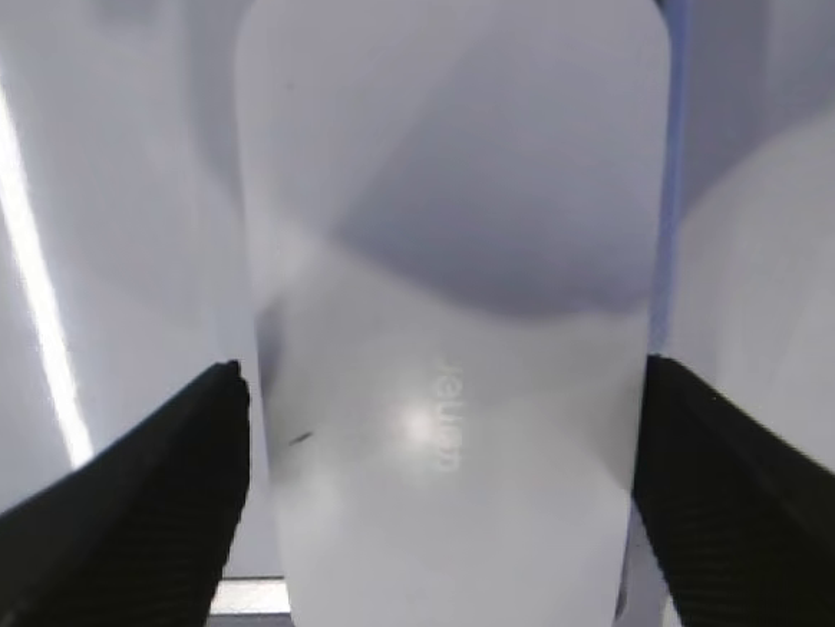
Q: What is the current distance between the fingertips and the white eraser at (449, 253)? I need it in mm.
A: approx. 31mm
